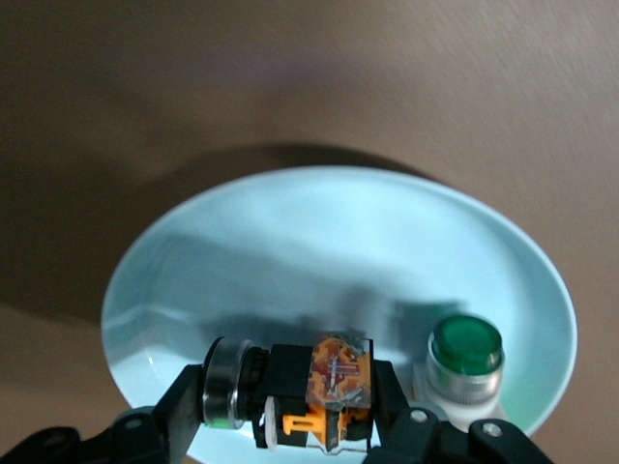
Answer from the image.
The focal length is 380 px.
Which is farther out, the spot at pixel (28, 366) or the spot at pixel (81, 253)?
the spot at pixel (28, 366)
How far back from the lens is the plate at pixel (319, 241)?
13.4 centimetres
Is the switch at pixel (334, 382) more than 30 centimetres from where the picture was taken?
nope
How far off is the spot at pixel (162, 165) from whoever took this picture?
12.5 centimetres
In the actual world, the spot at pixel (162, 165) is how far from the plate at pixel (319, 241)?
5.9 centimetres
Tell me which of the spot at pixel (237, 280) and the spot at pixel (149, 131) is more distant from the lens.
the spot at pixel (237, 280)
